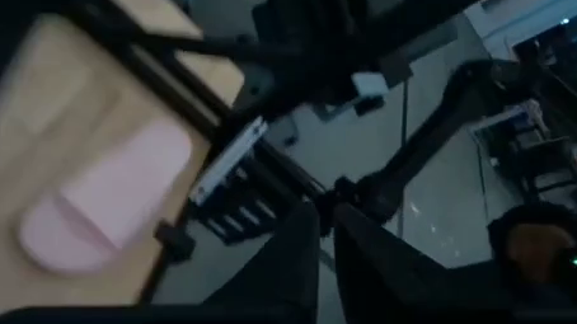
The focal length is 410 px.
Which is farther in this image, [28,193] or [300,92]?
[300,92]

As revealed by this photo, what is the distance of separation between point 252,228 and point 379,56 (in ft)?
1.411

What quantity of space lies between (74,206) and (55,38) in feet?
0.785

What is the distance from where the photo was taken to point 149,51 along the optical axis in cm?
60.5

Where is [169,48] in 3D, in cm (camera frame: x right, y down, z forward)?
(-15.8, -15.0, 54.3)

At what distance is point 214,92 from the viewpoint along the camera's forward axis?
0.677 metres

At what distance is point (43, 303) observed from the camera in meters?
0.410

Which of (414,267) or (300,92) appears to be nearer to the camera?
(414,267)

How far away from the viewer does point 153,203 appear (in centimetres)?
48.9

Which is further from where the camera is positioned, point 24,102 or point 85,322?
point 24,102

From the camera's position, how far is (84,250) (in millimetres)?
431

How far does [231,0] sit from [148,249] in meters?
2.093

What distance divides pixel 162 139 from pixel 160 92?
9.3 centimetres

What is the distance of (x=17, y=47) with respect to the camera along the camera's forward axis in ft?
1.561

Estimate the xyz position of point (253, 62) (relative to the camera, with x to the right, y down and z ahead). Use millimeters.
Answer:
(-46, -129, 533)

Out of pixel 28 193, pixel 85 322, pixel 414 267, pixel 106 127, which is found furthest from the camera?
pixel 106 127

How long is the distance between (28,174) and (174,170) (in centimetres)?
16.8

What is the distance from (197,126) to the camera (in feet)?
2.117

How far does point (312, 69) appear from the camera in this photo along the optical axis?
1.720ft

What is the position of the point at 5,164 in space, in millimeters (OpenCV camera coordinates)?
(-296, 3, 425)

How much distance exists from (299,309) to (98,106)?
54.1 centimetres

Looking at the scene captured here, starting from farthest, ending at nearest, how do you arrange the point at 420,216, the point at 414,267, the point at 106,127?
the point at 420,216
the point at 106,127
the point at 414,267

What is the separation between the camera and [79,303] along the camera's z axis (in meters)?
0.435
